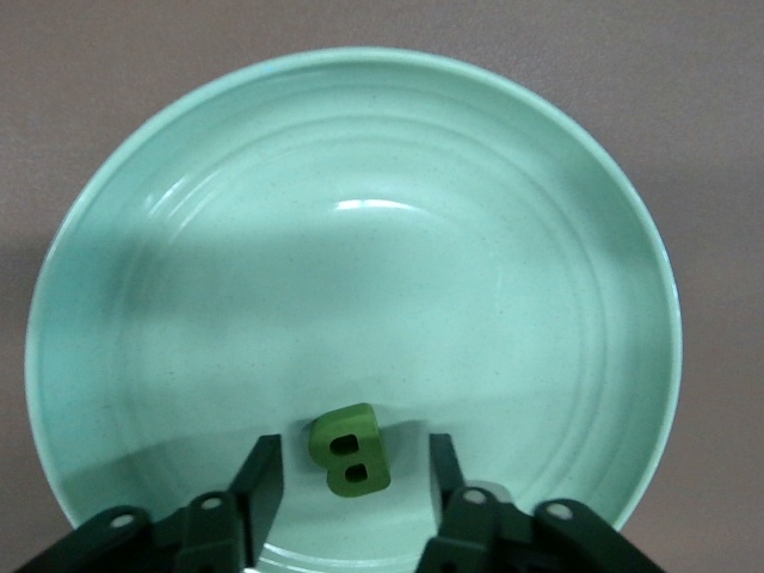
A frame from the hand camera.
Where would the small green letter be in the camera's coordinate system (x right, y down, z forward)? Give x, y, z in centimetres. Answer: -1.3, 5.4, 15.8
